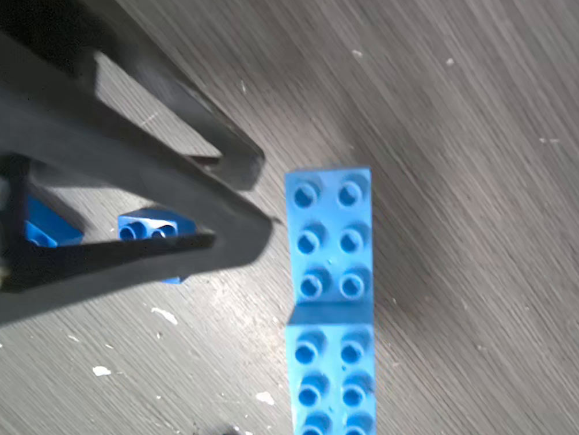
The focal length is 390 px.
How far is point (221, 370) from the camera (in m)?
0.23
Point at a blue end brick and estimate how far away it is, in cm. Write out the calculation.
Position in the image: (331, 326)
Edge pixels: (286, 328), (373, 327)
Size in the image = √((373 - 286)² + (328 - 327)²) = 87 px
Actual size ≈ 3.0 cm
Depth = focal length · actual size / size in the image = 390 · 3.0 / 87 = 13.4 cm
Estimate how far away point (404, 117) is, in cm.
18.5
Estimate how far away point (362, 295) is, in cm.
14.1
